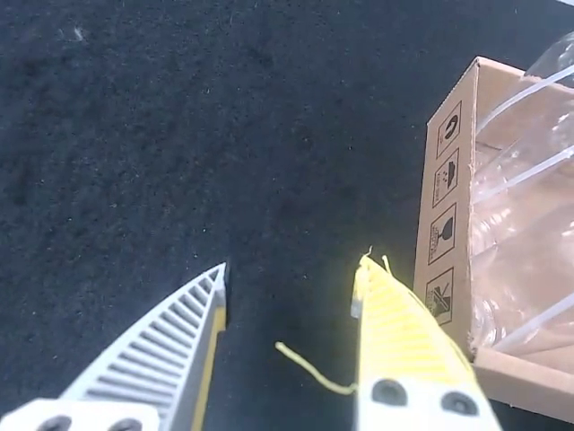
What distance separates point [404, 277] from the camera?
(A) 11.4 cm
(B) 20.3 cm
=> B
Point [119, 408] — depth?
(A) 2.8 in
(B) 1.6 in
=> A
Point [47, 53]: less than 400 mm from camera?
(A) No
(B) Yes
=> B
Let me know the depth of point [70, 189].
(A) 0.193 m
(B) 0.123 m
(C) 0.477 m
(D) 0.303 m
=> A
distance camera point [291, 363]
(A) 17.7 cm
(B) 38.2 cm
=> A
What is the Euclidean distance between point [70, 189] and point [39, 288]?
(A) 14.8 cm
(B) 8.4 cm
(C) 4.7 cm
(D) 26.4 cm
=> C
